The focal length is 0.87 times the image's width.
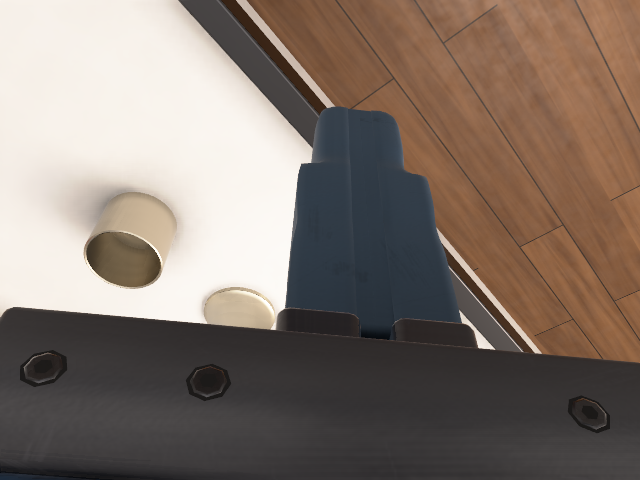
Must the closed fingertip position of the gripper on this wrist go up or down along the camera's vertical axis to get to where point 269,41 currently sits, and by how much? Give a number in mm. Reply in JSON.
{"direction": "up", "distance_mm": 104}

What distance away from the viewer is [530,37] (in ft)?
3.992

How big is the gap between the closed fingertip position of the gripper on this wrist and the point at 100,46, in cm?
29.5

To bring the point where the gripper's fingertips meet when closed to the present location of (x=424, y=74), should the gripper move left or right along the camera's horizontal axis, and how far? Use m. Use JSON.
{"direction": "right", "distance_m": 0.229}

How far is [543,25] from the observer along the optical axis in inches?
47.26

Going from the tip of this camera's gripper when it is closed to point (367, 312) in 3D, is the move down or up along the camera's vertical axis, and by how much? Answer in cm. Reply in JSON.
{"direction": "down", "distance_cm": 3.4}

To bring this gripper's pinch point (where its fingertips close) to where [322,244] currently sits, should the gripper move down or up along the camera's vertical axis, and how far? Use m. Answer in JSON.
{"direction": "down", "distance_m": 0.024}

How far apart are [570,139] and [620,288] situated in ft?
1.876

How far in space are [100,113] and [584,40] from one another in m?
1.145

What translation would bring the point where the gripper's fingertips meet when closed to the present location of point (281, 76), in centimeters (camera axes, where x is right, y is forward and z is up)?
(-3.3, 20.0, 8.0)

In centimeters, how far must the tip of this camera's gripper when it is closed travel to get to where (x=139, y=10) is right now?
27.5

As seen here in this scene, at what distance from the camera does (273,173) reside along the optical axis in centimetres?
43.8

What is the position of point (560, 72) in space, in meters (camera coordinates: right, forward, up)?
(0.542, 1.264, 0.377)

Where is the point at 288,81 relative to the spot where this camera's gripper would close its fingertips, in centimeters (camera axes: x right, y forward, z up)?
(-2.8, 20.2, 7.7)

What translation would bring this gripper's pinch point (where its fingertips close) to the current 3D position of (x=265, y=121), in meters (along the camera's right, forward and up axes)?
(-0.048, 0.258, 0.064)

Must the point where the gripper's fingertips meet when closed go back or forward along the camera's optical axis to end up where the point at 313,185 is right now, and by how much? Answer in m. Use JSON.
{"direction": "back", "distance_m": 0.040}

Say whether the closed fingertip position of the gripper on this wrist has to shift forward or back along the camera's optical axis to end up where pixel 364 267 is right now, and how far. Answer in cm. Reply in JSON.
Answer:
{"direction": "back", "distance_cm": 5.6}

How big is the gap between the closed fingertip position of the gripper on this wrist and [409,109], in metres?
1.228

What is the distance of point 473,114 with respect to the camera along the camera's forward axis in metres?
1.333

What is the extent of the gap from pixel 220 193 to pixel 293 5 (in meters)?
0.866
